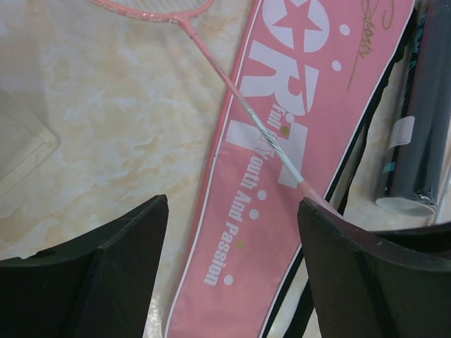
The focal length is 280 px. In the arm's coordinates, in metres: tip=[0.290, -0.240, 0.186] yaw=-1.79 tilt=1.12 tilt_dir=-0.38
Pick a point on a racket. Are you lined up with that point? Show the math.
Racket: at (179, 12)
Where the gripper would land if it went straight down: (185, 219)
Error right in the picture ≈ -0.019 m
Error up in the picture ≈ 0.255 m
Picture right, in the arm's axes = (cos(yaw), sin(yaw)) = (cos(-1.79), sin(-1.79)) = (-0.217, -0.976)
Picture up, in the arm's axes = (-sin(yaw), cos(yaw)) = (0.976, -0.217)
Move = error right × picture right + error up × picture up = -0.019 × (-0.217, -0.976) + 0.255 × (0.976, -0.217) = (0.253, -0.037) m
Target = tip + move = (0.290, -0.240) + (0.253, -0.037) = (0.543, -0.277) m
Distance to move = √(0.253² + (-0.037)²) = 0.256 m
Lined up (within 0.02 m)? 0.256 ≥ 0.02, so no
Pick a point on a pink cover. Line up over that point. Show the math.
Pink cover: at (313, 58)
Where the gripper would land if it went straight down: (185, 219)
Error right in the picture ≈ 0.165 m
Error up in the picture ≈ 0.219 m
Picture right, in the arm's axes = (cos(yaw), sin(yaw)) = (cos(-1.79), sin(-1.79)) = (-0.217, -0.976)
Picture up, in the arm's axes = (-sin(yaw), cos(yaw)) = (0.976, -0.217)
Move = error right × picture right + error up × picture up = 0.165 × (-0.217, -0.976) + 0.219 × (0.976, -0.217) = (0.178, -0.209) m
Target = tip + move = (0.290, -0.240) + (0.178, -0.209) = (0.468, -0.449) m
Distance to move = √(0.178² + (-0.209)²) = 0.275 m
Lined up to begin with (within 0.02 m)? 0.275 ≥ 0.02, so no
